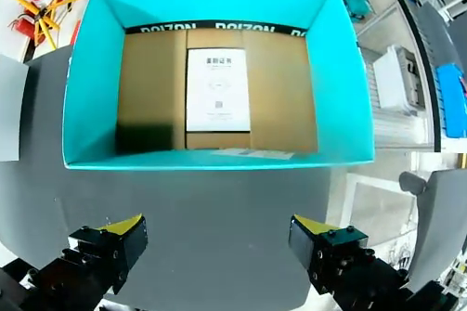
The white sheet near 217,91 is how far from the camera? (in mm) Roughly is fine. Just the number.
345
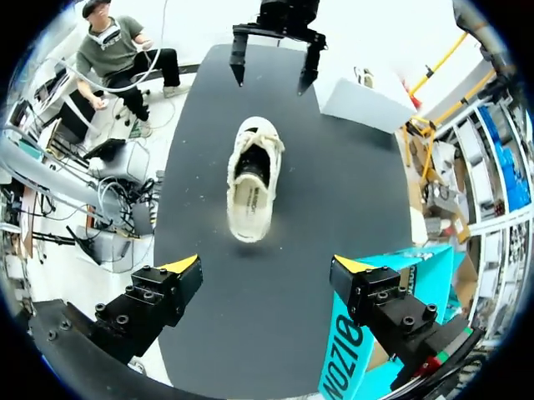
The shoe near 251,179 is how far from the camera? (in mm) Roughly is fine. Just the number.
291
